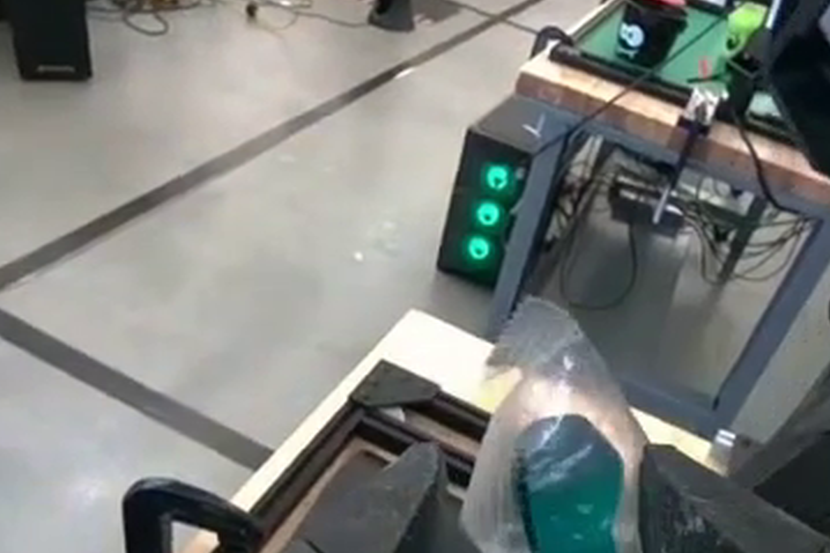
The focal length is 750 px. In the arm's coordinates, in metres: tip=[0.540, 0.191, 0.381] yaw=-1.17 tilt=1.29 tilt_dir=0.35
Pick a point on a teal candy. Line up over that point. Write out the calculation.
Teal candy: at (574, 535)
Where the gripper would land: (550, 483)
Offset right in the image ~ 0.003 m
Offset up in the image ~ -0.009 m
Image right, in the arm's axes = (cos(yaw), sin(yaw)) = (cos(-1.17), sin(-1.17)) = (0.390, -0.921)
Image up, in the arm's axes = (-sin(yaw), cos(yaw)) = (0.921, 0.390)
Move = offset right * image right + offset up * image up = 0.003 * (0.390, -0.921) + (-0.009) * (0.921, 0.390) = (-0.007, -0.006) m
Goal = tip + move = (0.540, 0.191) + (-0.007, -0.006) = (0.533, 0.185) m
Distance to move = sqrt((-0.007)**2 + (-0.006)**2) = 0.009 m
Lined up already (within 0.02 m)? 0.009 < 0.02, so yes
